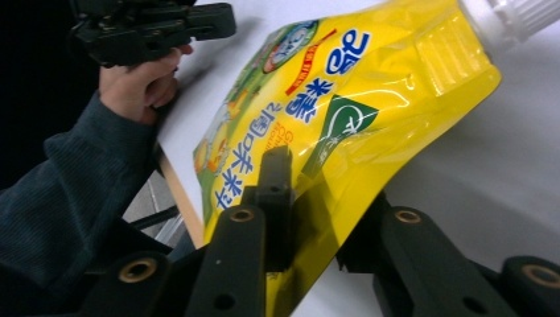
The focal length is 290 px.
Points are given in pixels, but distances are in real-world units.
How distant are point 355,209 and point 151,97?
0.308 m

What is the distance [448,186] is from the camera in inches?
5.43

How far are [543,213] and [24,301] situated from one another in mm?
471

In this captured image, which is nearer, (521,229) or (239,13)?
(521,229)

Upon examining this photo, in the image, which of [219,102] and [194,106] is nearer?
[219,102]

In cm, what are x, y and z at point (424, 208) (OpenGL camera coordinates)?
(7.2, -2.5, -14.2)

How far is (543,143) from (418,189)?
53 millimetres

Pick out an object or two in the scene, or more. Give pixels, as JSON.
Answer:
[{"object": "yellow refill pouch", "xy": [344, 112]}]

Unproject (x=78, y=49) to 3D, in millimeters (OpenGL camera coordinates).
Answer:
(-178, 96, -252)

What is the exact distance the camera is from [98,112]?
0.990 ft

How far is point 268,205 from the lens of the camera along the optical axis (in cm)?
8.0

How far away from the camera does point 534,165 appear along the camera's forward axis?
0.119 m

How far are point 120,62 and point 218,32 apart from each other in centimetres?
9.3

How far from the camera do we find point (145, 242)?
428 mm

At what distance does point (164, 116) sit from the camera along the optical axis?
350 mm

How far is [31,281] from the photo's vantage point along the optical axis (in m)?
0.329

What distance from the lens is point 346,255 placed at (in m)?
0.081
